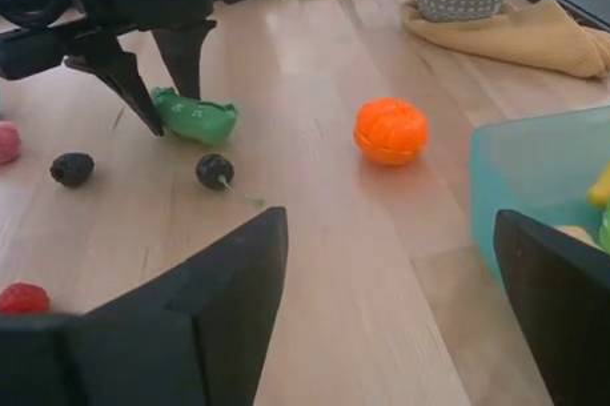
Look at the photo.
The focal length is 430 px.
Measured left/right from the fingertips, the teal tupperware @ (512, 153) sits 8 cm right.
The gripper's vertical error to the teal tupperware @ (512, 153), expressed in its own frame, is 3 cm down.
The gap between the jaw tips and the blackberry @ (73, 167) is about 28 cm.
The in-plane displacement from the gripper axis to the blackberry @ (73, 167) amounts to 20 cm left and 5 cm down.
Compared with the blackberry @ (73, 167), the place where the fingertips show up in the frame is lower.
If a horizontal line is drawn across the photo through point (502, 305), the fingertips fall above it.
